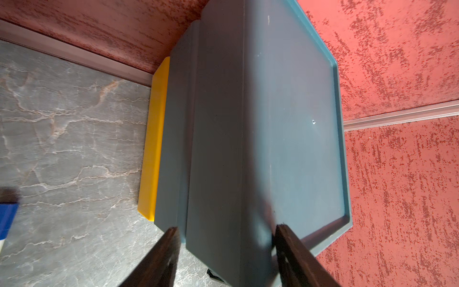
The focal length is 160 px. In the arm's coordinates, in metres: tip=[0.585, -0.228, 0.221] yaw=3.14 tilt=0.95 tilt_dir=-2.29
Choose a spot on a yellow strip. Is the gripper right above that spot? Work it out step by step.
Yellow strip: pixel (149, 194)
Where the gripper would land: (227, 233)
Offset right in the image ≈ -0.002 m
Offset up in the image ≈ 0.010 m
Image right, in the arm's axes = (cos(yaw), sin(yaw)) = (cos(3.14), sin(3.14)) = (-1.000, 0.002)
Image up, in the arm's axes = (-sin(yaw), cos(yaw)) = (-0.002, -1.000)
Move = offset right · image right + offset up · image up = -0.002 · (-1.000, 0.002) + 0.010 · (-0.002, -1.000) = (0.002, -0.010) m
Goal = tip + move = (0.585, -0.228) + (0.002, -0.010) = (0.587, -0.238) m
Length of the move = √(0.002² + (-0.010)²) = 0.010 m
Lined up (within 0.02 m)? 0.010 < 0.02, so yes
